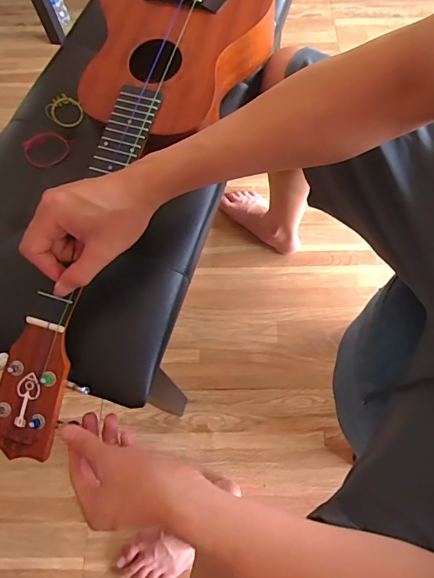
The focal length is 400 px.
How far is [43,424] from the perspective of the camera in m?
0.386

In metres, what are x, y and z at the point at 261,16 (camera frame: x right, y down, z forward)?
(0.051, -0.311, 0.436)

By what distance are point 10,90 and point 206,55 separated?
1.153 m

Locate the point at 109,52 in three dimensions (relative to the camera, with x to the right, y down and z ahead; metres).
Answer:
(-0.121, -0.267, 0.439)

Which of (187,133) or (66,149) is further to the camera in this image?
(66,149)

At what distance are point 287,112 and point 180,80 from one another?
0.542 feet

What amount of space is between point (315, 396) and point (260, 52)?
2.128 ft

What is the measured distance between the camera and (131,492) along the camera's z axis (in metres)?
0.333

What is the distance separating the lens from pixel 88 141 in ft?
1.620

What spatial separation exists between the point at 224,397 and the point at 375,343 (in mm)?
432

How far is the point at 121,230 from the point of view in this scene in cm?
34.3

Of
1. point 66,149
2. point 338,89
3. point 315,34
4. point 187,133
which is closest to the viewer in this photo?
point 338,89

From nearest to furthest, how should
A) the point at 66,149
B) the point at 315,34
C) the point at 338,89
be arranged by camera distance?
the point at 338,89 → the point at 66,149 → the point at 315,34

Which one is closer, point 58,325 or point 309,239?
point 58,325

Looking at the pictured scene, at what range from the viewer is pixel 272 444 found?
82.1 cm

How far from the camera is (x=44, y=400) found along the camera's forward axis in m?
0.386

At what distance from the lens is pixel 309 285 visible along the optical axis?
3.066ft

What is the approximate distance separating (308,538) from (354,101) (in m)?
0.334

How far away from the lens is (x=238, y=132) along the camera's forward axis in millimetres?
328

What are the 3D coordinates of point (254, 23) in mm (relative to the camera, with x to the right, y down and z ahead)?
(42, -299, 431)

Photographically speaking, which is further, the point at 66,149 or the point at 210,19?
the point at 66,149

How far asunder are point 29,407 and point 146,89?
0.339m

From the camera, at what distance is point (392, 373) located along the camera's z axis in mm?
475
